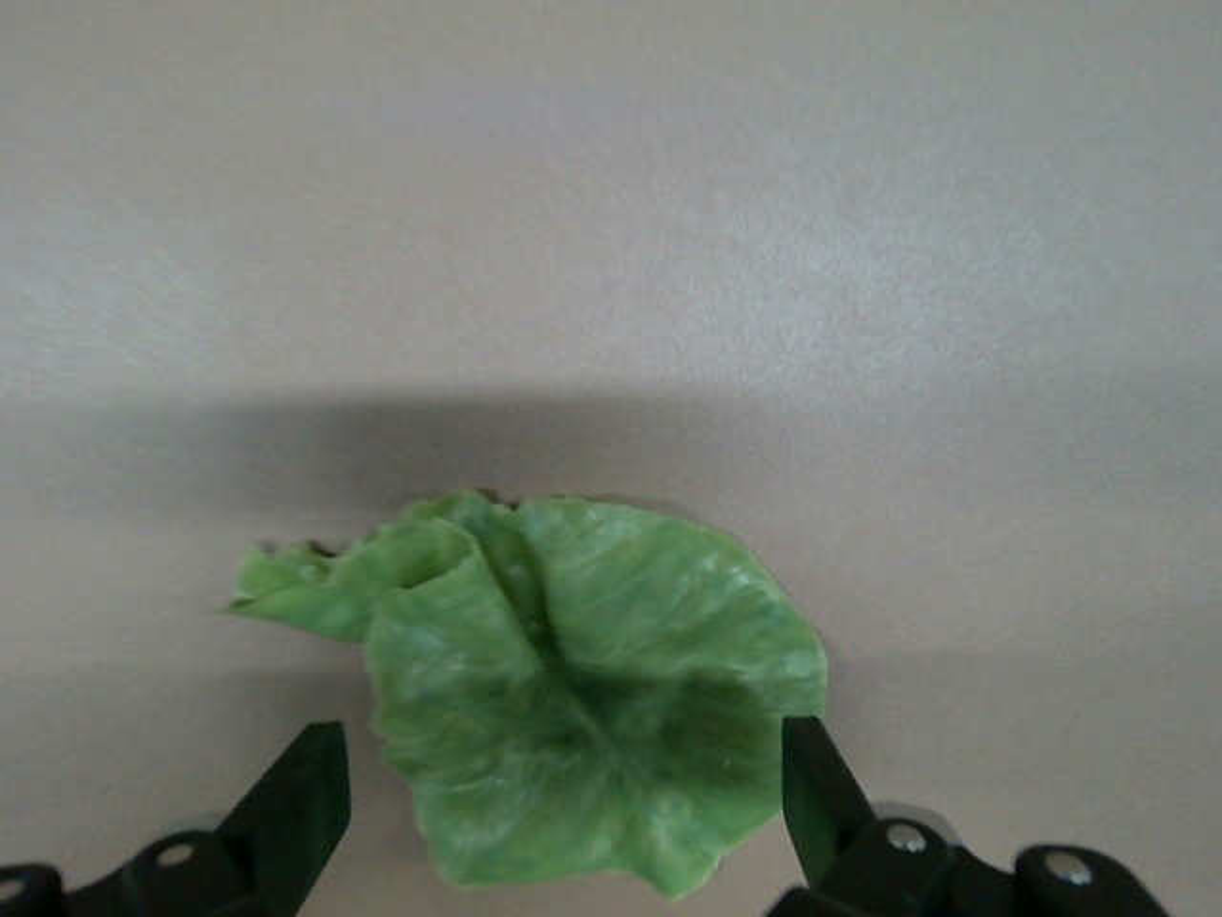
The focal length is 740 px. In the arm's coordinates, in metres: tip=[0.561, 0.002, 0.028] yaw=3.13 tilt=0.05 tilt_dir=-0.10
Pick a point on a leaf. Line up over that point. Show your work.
Leaf: pixel (573, 725)
Where the gripper would land: (577, 683)
Offset right in the picture ≈ -0.001 m
Offset up in the picture ≈ -0.012 m
Picture right, in the arm's axes = (cos(yaw), sin(yaw)) = (cos(3.13), sin(3.13)) = (-1.000, 0.012)
Picture up, in the arm's axes = (-sin(yaw), cos(yaw)) = (-0.012, -1.000)
Move = offset right * picture right + offset up * picture up = -0.001 * (-1.000, 0.012) + (-0.012) * (-0.012, -1.000) = (0.001, 0.012) m
Target = tip + move = (0.561, 0.002) + (0.001, 0.012) = (0.562, 0.014) m
Length of the move = sqrt(0.001^2 + 0.012^2) = 0.012 m
Lined up already (within 0.02 m)? 0.012 < 0.02, so yes
